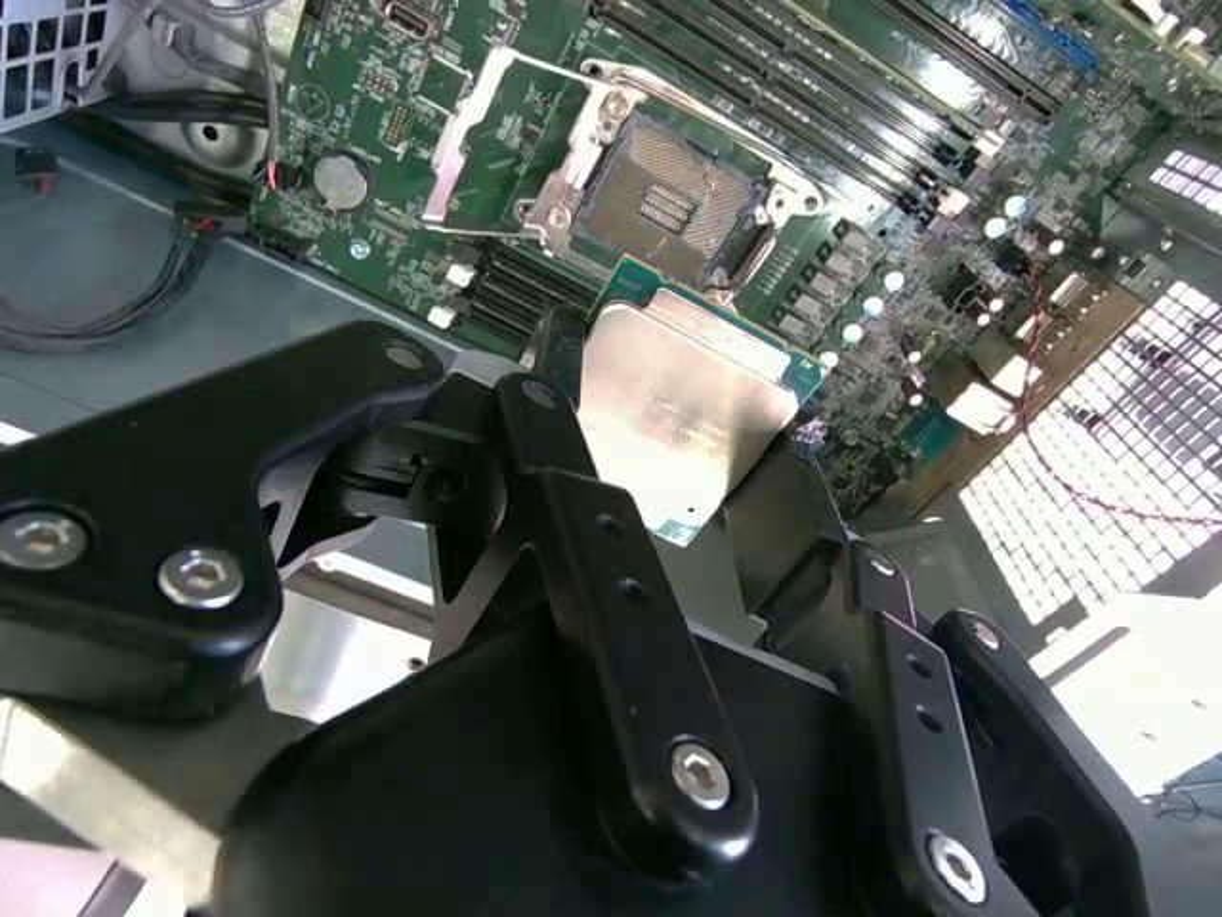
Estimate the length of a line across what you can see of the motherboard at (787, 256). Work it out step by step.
True size ≈ 31.6 cm
Endpoints: (296, 256), (1100, 256)
Size in the image = 1100 - 296 = 804 px
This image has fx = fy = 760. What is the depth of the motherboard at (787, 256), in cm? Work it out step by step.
Depth = focal length * true size / size in the image = 760 * 31.6 / 804 = 29.9 cm
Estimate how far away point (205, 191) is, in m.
0.305
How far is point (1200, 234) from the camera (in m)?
0.249
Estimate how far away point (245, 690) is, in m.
0.064
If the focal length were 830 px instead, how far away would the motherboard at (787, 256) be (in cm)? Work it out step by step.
Depth = focal length * true size / size in the image = 830 * 31.6 / 804 = 32.6 cm
